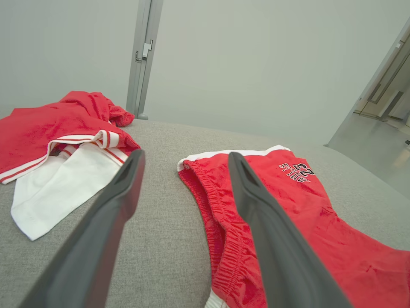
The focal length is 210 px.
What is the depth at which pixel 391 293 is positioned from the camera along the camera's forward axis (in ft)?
0.780

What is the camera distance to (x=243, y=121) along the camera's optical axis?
87.4cm

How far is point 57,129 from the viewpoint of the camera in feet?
0.813

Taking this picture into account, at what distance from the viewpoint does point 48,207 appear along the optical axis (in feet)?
0.607

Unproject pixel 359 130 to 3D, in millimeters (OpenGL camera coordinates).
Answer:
(2090, 313, -3005)

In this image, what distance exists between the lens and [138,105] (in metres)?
0.707

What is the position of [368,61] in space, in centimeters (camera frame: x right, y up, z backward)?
(65.5, 37.2, -87.4)

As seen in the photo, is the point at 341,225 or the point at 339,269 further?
the point at 341,225

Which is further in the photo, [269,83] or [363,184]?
[269,83]

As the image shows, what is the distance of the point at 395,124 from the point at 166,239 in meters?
4.744

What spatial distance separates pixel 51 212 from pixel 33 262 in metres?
0.045

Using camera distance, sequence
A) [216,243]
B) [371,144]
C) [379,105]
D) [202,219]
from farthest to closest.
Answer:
1. [379,105]
2. [371,144]
3. [202,219]
4. [216,243]

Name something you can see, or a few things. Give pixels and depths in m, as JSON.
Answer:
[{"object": "hallway floor", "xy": [379, 141], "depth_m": 2.852}]

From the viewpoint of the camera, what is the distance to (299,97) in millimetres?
883

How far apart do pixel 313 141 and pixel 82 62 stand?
1.024 meters

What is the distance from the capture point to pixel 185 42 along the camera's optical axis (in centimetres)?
63.8

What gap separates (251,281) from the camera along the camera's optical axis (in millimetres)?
174

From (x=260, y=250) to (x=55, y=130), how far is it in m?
0.282
